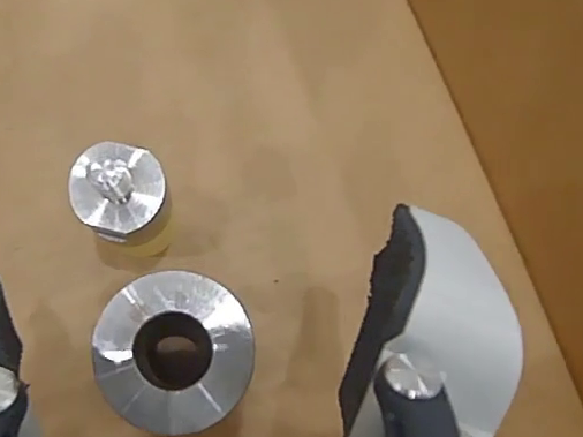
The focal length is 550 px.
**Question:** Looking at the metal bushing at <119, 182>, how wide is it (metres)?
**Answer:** 0.025 metres

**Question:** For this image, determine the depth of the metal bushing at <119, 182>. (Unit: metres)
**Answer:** 0.136 metres

